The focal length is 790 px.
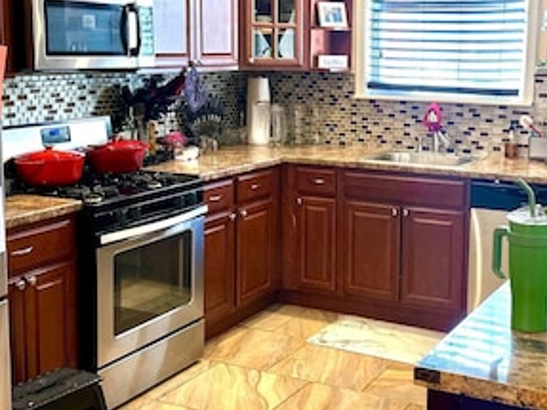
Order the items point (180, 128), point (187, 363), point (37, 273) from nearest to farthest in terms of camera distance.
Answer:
point (37, 273), point (187, 363), point (180, 128)

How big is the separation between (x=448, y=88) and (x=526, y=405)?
3.60m

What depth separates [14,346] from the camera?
3.06 m

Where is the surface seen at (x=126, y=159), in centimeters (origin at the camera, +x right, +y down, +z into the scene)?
(-70, -23, 388)

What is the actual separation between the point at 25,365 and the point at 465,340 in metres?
2.01

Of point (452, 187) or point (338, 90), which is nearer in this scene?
point (452, 187)

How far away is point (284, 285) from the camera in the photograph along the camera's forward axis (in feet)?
15.6

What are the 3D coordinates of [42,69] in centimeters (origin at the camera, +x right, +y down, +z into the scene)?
(-94, -56, 329)

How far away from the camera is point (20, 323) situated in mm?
3061

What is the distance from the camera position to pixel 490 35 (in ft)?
15.1

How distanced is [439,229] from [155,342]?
1.61 metres

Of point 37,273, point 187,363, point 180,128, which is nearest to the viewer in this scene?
point 37,273

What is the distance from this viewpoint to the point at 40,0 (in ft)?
10.6

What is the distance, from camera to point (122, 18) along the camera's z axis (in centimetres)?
365

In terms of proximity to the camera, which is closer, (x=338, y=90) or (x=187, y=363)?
(x=187, y=363)

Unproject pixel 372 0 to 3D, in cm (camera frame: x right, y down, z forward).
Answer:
(63, -130, 495)

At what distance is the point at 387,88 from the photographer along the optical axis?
16.4 ft

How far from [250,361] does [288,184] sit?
3.59 ft

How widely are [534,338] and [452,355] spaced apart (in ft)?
0.68

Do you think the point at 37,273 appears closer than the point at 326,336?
Yes

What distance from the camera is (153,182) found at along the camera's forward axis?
3.71m

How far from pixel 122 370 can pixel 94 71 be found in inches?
51.8

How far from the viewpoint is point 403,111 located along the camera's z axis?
4.93 m
